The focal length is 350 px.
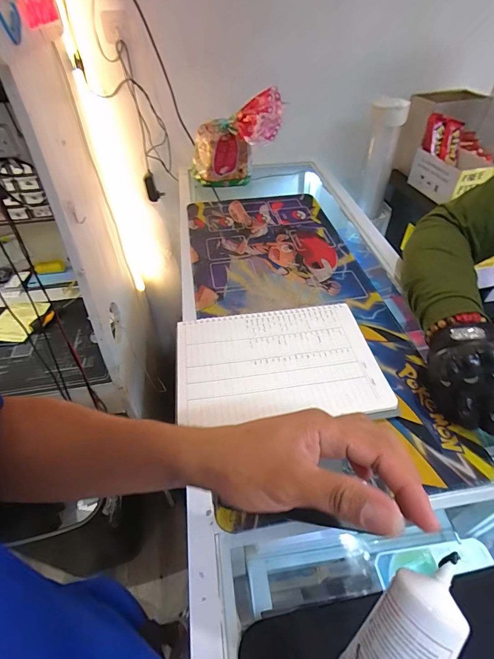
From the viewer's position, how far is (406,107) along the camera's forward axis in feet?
2.510

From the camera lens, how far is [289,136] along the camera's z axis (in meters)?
1.087

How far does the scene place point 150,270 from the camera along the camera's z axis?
114.2 centimetres

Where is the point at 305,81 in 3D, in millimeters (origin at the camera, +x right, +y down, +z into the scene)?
(155, -659, 914)

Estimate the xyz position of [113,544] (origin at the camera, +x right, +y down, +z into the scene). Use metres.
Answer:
(-0.451, 0.728, 1.213)

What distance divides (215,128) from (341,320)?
0.547 metres

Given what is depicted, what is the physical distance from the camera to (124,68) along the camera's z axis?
77.1cm

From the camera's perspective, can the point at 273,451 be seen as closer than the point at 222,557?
Yes

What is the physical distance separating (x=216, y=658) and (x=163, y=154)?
3.176ft

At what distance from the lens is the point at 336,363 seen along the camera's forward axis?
46.2 centimetres

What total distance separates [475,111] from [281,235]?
2.124 feet

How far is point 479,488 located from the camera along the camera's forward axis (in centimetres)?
35.6

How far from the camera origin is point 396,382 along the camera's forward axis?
451 millimetres

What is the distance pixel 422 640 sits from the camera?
6.85 inches

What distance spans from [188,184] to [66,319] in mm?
484

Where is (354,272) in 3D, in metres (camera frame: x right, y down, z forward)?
(0.189, -0.100, 0.612)

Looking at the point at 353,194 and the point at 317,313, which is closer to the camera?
the point at 317,313

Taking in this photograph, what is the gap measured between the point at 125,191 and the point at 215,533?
2.920ft

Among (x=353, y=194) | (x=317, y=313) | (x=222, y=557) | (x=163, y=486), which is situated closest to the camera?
(x=163, y=486)

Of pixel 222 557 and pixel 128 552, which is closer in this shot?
pixel 222 557

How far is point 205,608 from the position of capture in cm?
30.0

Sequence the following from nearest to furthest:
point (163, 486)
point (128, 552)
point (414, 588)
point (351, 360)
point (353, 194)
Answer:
point (414, 588) → point (163, 486) → point (351, 360) → point (353, 194) → point (128, 552)

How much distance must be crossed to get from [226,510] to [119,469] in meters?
0.126
